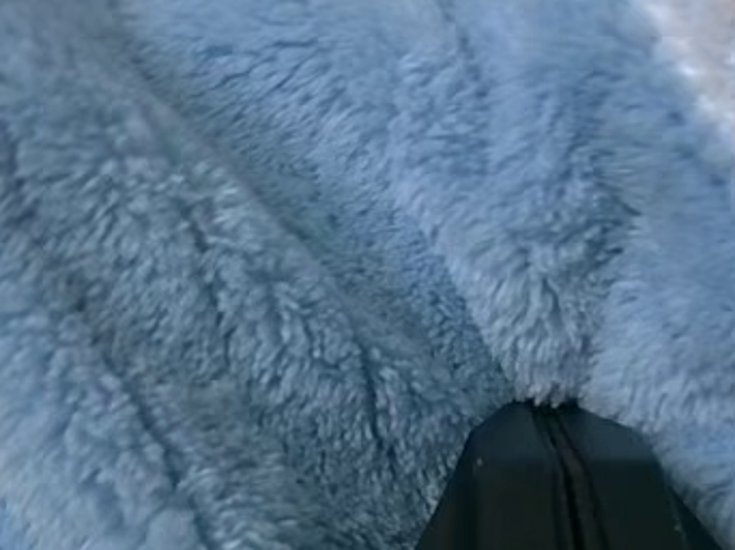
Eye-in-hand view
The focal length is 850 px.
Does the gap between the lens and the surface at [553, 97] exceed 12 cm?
No
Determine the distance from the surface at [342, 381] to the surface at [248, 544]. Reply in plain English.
distance from the surface at [342, 381] to the surface at [248, 544] is roughly 2.0 cm
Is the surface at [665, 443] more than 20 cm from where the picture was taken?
No
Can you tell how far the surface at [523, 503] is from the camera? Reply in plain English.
From the viewpoint of this photo, the surface at [523, 503] is 7.0 cm away.
